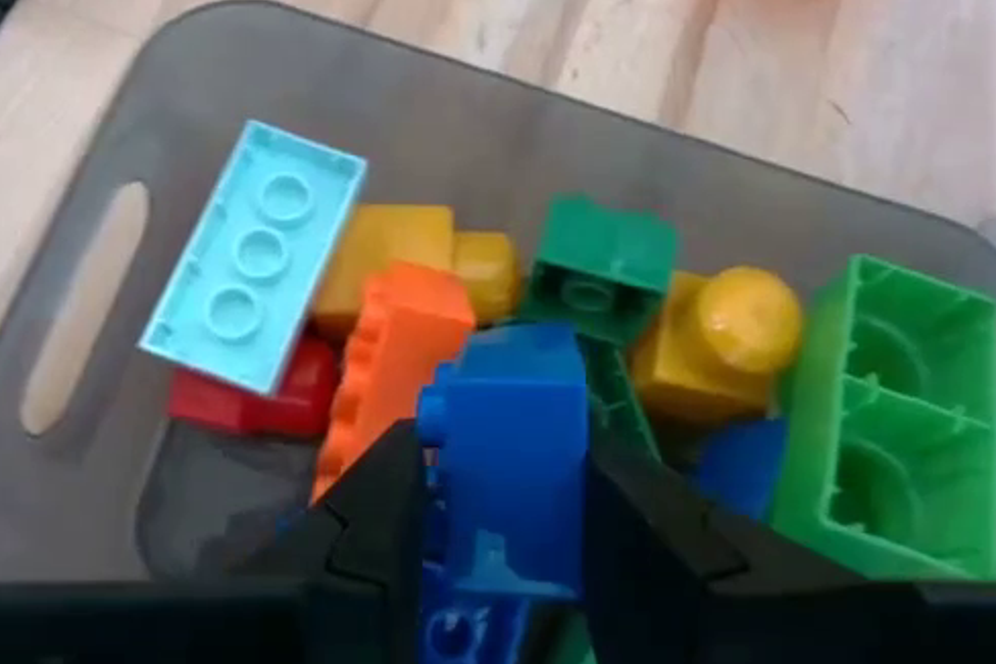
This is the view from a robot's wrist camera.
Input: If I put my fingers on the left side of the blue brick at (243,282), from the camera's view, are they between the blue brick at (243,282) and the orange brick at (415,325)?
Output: no
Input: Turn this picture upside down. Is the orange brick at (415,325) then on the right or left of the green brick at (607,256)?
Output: right
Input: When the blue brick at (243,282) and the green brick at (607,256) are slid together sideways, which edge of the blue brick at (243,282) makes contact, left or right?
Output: right
